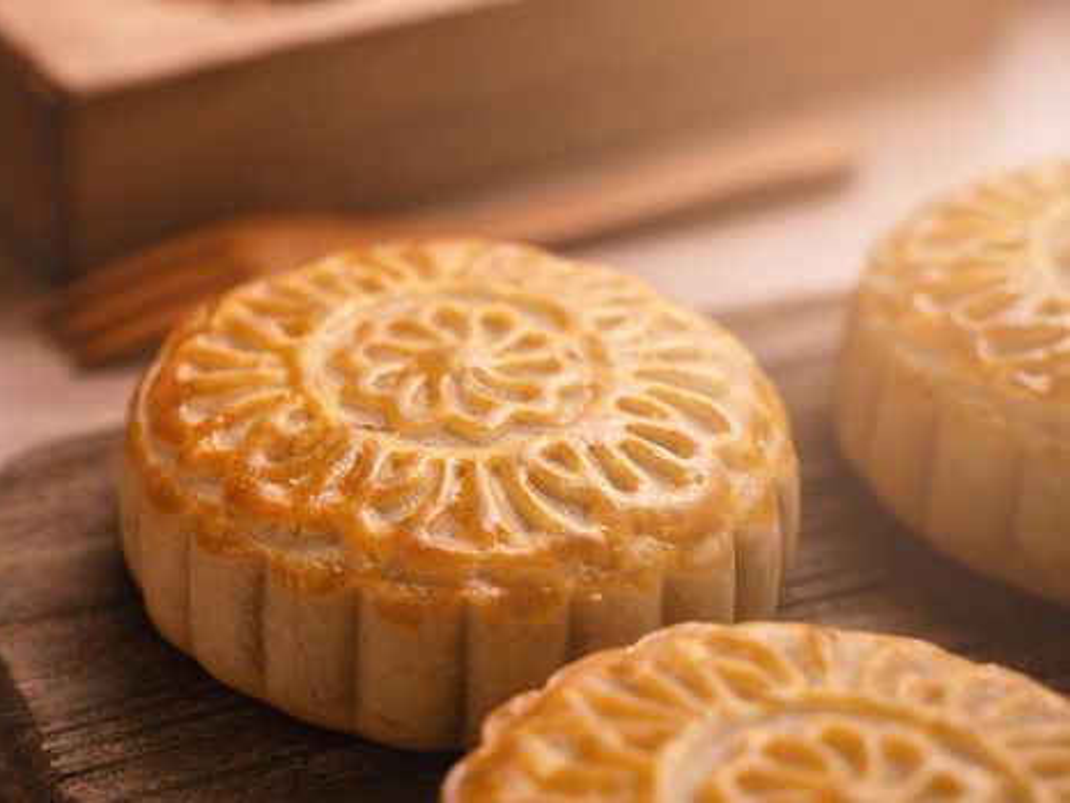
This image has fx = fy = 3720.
(1) Before I do anything, I need to know how wide the baked pastry at 446,482 is. I need it in m.
Solution: 0.070
(2) Can you measure the wooden fork at 540,221 to the baked pastry at 446,482, in m?
Solution: 0.117
